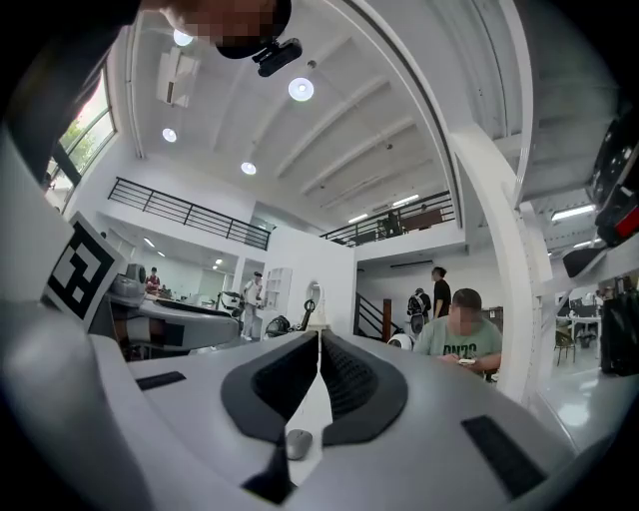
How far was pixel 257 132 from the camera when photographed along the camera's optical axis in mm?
3928

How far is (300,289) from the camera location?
3.29 meters

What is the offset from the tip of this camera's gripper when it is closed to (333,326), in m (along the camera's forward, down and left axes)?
(2.216, 1.093, -0.227)

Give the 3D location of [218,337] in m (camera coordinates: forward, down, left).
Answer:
(0.114, 0.075, 0.094)

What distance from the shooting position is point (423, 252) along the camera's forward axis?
308.6 centimetres

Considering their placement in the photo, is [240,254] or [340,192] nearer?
[240,254]

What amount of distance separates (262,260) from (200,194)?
10.940 ft

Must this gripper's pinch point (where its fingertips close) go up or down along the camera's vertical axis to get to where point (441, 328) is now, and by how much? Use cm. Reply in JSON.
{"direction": "down", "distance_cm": 43.2}

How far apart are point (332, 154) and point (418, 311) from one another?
5546 millimetres

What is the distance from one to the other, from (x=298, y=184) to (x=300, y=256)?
424.5 cm

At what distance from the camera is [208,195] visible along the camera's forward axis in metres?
4.47

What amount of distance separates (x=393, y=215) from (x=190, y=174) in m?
7.03

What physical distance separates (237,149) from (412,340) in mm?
7030

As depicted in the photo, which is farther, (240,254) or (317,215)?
(317,215)

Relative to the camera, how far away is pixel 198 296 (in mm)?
3730

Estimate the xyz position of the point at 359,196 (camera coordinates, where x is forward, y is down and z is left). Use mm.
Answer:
(6495, -2738, -1795)

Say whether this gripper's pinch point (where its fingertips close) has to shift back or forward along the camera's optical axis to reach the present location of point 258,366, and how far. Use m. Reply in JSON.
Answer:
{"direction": "back", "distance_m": 0.049}

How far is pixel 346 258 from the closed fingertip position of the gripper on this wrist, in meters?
2.47

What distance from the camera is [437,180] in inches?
190.97

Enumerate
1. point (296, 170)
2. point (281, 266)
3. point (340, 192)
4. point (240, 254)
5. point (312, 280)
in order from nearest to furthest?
point (312, 280) < point (281, 266) < point (240, 254) < point (296, 170) < point (340, 192)

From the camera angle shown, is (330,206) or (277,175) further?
(330,206)

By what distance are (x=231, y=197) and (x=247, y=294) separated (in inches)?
151.20

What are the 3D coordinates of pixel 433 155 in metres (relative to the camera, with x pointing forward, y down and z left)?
(3.727, -3.323, -3.720)

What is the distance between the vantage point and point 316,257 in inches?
124.41

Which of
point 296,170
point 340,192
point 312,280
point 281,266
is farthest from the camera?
point 340,192

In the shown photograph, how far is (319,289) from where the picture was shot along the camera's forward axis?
281.9cm

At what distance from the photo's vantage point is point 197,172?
167.86 inches
